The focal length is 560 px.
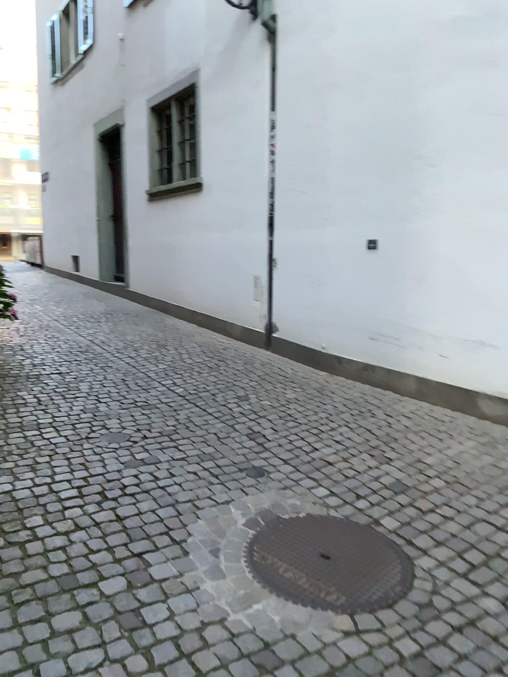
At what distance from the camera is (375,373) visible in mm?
4801

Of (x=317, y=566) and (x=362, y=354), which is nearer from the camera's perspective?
(x=317, y=566)

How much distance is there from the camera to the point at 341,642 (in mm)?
1963

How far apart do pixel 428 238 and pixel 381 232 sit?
0.47m

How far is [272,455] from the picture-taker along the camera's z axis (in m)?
3.51

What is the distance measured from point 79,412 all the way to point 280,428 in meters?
1.45

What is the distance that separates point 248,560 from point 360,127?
11.9 feet

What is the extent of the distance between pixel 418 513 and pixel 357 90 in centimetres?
343

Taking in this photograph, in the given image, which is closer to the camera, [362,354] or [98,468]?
[98,468]

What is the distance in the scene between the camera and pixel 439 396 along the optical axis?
4.30m

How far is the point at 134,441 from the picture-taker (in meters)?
3.58

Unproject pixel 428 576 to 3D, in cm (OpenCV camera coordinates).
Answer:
(74, 103, 237)

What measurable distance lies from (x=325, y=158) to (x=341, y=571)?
3.66 metres

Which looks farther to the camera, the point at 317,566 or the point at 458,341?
the point at 458,341

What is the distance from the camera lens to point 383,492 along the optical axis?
10.0ft

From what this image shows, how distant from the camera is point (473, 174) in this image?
3936 mm

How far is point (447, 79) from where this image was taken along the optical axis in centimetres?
404

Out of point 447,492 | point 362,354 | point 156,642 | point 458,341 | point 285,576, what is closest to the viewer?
point 156,642

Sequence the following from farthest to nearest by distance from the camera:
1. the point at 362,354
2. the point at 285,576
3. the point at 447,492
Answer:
1. the point at 362,354
2. the point at 447,492
3. the point at 285,576

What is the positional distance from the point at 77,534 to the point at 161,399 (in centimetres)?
198

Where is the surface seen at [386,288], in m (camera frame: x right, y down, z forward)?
(1.10, -0.35, 4.64)

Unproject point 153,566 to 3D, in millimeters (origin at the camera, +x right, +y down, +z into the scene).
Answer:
(-410, 967, 2311)

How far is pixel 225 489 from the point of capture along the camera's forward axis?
3031 mm
